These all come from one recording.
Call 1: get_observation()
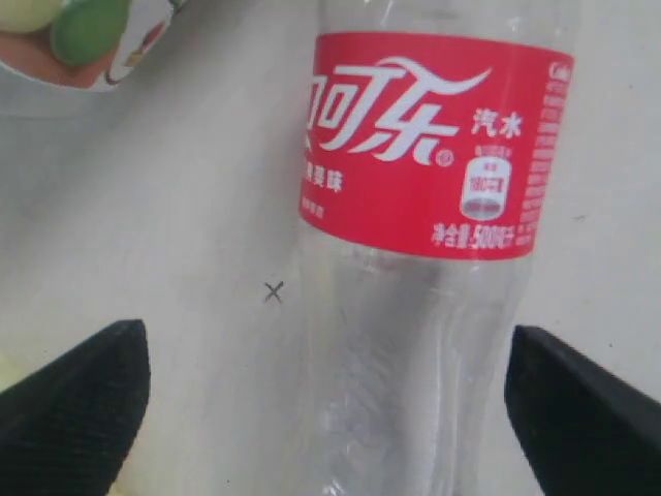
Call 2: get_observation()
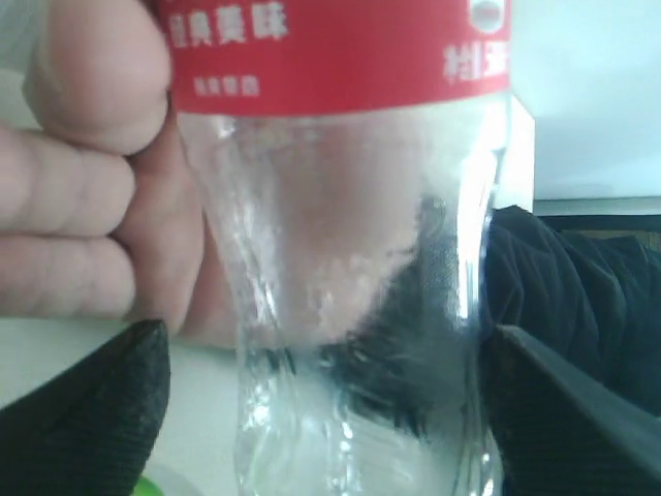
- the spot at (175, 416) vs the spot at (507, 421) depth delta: 85 millimetres.
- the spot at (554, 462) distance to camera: 90 millimetres.
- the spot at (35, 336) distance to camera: 154 millimetres.
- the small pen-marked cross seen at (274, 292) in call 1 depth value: 179 millimetres.
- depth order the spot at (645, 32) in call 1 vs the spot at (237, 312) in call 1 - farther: The spot at (237, 312) in call 1.
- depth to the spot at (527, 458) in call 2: 100 millimetres.
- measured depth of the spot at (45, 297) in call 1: 189 millimetres.
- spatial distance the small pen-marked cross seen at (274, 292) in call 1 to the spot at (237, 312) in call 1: 16 millimetres.
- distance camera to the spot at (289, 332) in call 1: 182 millimetres.
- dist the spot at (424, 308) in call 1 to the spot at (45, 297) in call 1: 137 millimetres.
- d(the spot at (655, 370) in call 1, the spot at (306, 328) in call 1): 118 millimetres.
